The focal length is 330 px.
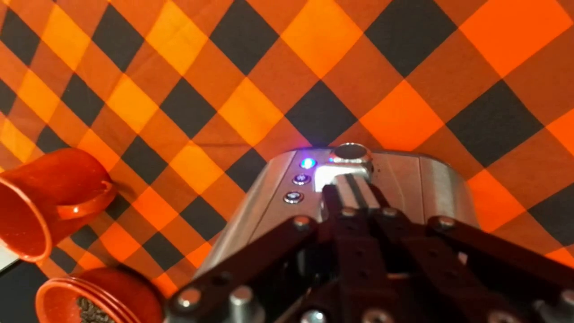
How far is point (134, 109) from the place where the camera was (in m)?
0.31

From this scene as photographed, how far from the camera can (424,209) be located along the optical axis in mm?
174

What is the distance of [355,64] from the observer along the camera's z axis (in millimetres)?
235

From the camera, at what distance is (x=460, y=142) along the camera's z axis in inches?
9.22

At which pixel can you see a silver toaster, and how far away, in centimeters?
(406, 182), 19.8 centimeters

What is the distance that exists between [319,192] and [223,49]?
14.4 centimetres

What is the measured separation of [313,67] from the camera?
24.5cm

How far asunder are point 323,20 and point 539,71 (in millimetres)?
140

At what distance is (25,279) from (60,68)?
2.134 ft

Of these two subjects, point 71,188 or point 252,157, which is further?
point 71,188

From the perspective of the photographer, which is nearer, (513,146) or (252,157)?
(513,146)

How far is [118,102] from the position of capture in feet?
1.04

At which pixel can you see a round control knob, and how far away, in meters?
(350, 152), 0.204 meters

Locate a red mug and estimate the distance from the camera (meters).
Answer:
(67, 180), 0.321 meters

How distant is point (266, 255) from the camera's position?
0.336ft

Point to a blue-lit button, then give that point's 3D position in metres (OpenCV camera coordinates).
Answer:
(308, 163), at (0.015, 0.001, 0.231)

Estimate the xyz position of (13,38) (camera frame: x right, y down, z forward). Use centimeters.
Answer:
(-27.1, -12.3, 32.6)

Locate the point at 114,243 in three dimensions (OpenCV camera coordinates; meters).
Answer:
(-0.214, 0.099, 0.405)

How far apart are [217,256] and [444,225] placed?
103mm

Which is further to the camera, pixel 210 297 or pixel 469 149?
pixel 469 149

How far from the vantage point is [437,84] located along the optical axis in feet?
0.73
